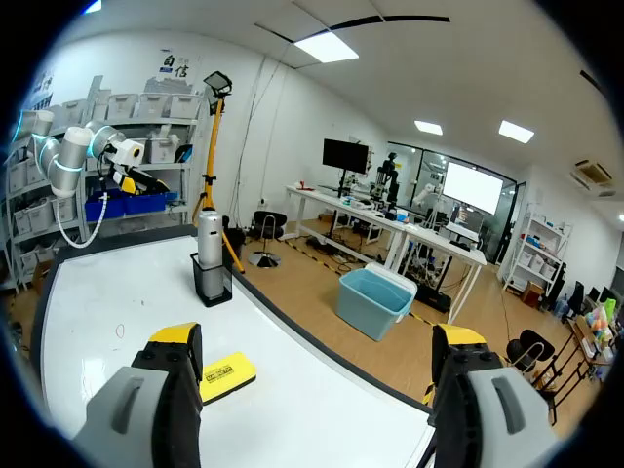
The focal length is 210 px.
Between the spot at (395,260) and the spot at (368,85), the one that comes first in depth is the spot at (395,260).
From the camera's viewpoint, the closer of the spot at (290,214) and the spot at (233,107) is the spot at (233,107).
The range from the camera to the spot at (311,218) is 4.11 meters.
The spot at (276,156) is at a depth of 2.90 meters.
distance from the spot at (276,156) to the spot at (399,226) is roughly 2.13 meters
